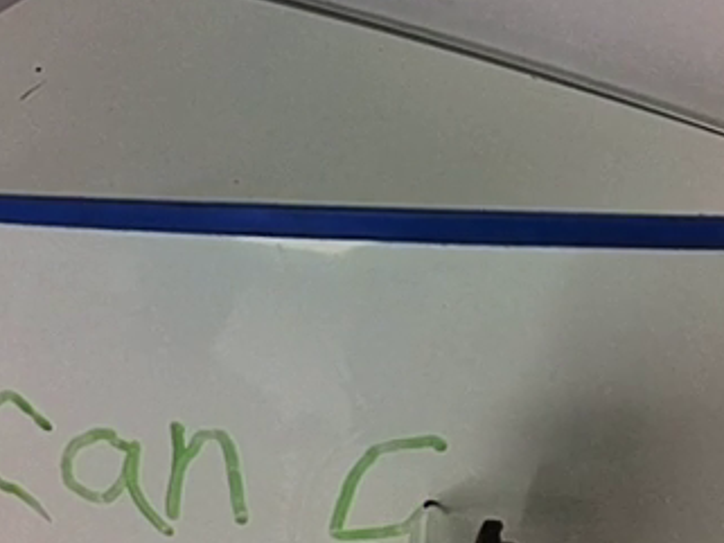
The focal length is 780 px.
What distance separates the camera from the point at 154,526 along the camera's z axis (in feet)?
0.503

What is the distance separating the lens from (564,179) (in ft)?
1.427

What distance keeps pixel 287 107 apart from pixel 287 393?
0.387 metres

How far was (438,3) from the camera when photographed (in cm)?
56.6

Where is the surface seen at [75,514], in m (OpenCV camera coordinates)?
(-0.062, 0.054, 0.157)

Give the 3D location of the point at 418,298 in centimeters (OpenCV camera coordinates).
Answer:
(1.0, 0.5, 13.4)

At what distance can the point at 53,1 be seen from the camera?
2.126 ft

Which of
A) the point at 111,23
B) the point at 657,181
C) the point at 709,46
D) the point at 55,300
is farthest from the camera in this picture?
the point at 111,23

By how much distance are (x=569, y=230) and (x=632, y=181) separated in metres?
0.329

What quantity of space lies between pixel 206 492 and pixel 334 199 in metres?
0.301

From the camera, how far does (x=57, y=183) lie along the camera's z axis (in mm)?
464

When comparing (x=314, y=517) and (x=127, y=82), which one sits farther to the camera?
(x=127, y=82)

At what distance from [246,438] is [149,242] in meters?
0.041

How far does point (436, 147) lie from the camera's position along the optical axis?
0.464 m

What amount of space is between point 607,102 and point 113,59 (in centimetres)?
36.8

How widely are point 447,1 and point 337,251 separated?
18.69 inches

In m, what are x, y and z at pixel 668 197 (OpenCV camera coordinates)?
(0.175, -0.041, 0.420)

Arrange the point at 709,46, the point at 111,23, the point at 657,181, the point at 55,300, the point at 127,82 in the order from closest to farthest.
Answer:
the point at 55,300 → the point at 657,181 → the point at 709,46 → the point at 127,82 → the point at 111,23

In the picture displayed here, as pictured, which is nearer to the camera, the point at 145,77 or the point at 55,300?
the point at 55,300

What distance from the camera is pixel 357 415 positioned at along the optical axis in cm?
14.0

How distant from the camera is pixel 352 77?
523 mm

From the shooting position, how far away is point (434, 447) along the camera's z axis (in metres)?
0.139

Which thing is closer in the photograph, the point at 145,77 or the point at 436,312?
the point at 436,312
